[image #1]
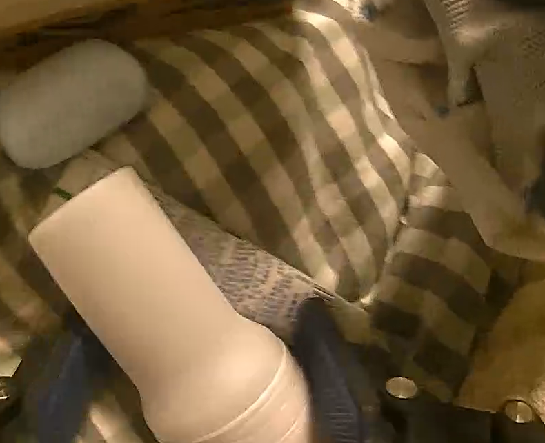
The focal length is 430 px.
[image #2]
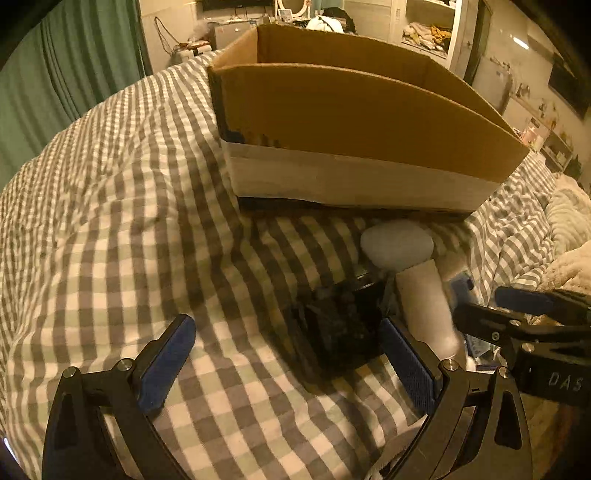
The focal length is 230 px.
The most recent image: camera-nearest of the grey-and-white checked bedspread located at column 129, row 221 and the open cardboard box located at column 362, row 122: The open cardboard box.
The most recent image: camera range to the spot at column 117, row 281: 4.2 in.
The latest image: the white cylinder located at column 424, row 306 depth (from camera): 4.5 in.
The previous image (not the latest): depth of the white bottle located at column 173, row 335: 3.4 in.
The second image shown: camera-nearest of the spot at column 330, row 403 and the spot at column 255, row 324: The spot at column 330, row 403.
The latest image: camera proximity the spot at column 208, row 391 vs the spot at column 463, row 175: The spot at column 208, row 391.
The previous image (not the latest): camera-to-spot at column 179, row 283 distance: 3.5 in.
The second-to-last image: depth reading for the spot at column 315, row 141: 5.7 in.
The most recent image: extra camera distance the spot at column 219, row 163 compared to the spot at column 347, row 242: 1.3 in.
